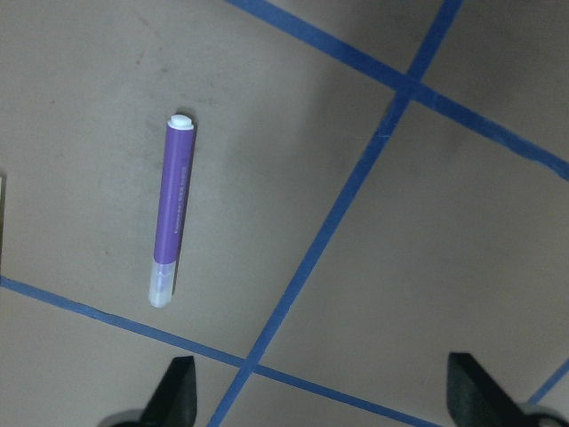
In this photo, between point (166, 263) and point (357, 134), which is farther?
point (166, 263)

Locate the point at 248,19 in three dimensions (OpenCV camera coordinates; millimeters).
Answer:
(-21, -107, 226)

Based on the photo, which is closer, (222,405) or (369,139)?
(369,139)

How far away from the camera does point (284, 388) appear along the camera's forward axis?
0.341m

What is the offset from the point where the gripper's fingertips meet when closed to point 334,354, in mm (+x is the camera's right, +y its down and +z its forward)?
(26, 53, 167)

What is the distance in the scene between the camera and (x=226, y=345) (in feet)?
1.051

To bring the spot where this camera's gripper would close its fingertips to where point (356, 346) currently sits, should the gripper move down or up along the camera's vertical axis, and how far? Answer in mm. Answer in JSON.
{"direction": "down", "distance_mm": 46}

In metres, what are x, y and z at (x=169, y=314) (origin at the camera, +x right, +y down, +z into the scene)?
(-0.087, 0.074, 0.307)

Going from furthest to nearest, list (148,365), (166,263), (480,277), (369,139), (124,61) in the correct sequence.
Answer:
1. (148,365)
2. (480,277)
3. (166,263)
4. (369,139)
5. (124,61)

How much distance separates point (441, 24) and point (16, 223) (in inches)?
11.45

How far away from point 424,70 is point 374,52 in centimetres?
3.2

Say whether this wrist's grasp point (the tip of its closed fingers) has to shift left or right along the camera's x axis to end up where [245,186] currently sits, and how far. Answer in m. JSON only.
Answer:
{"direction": "left", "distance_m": 0.039}

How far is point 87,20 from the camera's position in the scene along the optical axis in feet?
0.733

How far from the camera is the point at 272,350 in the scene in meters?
0.324

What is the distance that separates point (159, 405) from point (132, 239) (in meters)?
0.184

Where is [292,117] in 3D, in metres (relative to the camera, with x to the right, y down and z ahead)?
(0.004, -0.059, 0.249)

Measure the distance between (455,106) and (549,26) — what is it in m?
0.065

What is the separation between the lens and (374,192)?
0.889 ft

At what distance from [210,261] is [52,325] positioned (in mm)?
132

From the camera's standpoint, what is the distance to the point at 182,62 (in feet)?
0.768

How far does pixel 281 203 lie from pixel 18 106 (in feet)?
0.546

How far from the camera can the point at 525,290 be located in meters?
0.308

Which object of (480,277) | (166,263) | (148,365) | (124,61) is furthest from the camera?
(148,365)

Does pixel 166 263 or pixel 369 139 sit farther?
pixel 166 263

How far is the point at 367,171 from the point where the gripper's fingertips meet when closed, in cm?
14.1

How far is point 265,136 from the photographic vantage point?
25.3 centimetres

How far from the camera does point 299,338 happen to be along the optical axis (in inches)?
12.59
